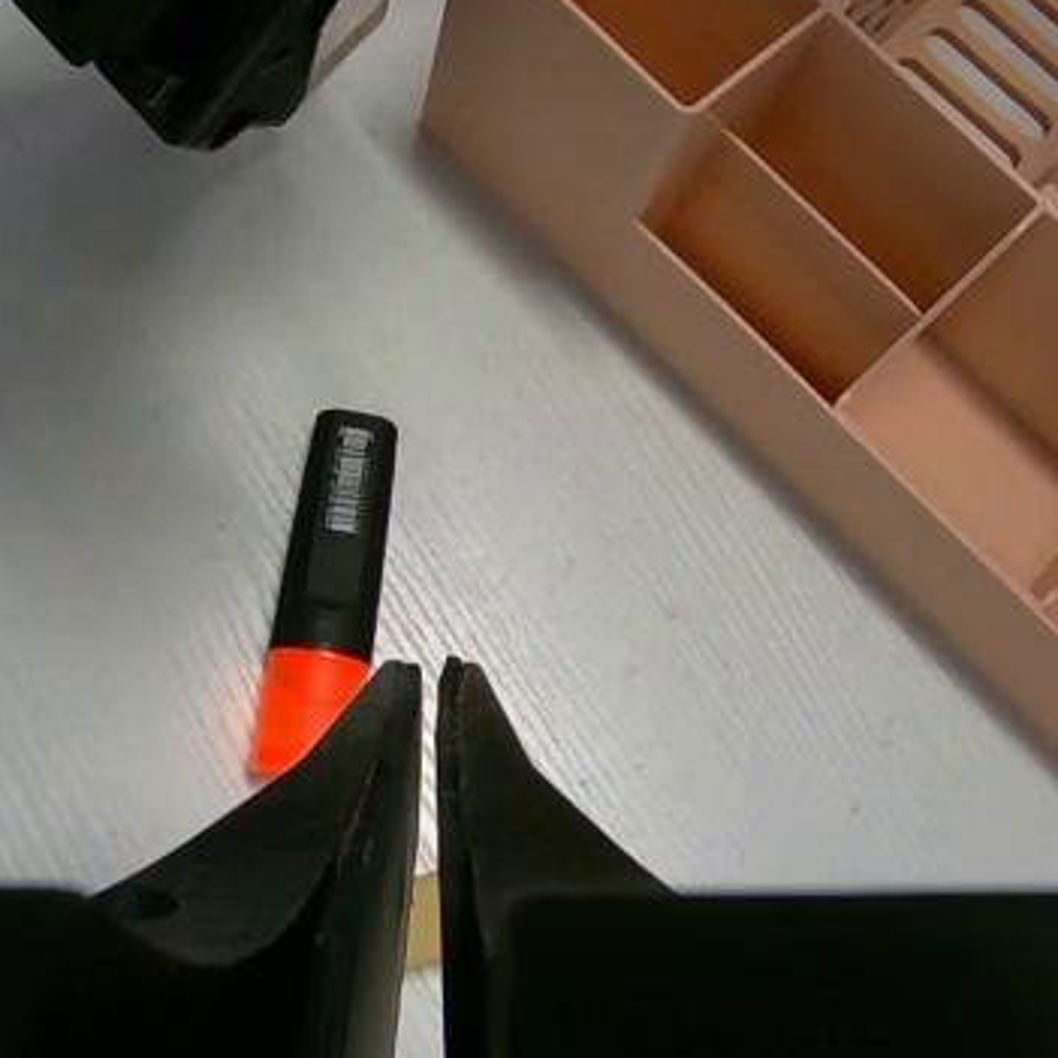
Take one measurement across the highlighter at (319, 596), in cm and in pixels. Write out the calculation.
Actual size ≈ 2.6 cm
Endpoints: (283, 591), (378, 605)
Size in pixels = √((378 - 283)² + (605 - 591)²) = 96 px
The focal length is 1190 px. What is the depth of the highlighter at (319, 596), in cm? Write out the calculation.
Distance = focal length · actual size / size in pixels = 1190 · 2.6 / 96 = 32.2 cm
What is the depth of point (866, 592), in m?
0.364
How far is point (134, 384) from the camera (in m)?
0.340
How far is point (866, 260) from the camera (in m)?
0.361
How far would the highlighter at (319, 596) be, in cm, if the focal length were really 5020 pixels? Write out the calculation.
Distance = focal length · actual size / size in pixels = 5020 · 2.6 / 96 = 136.0 cm
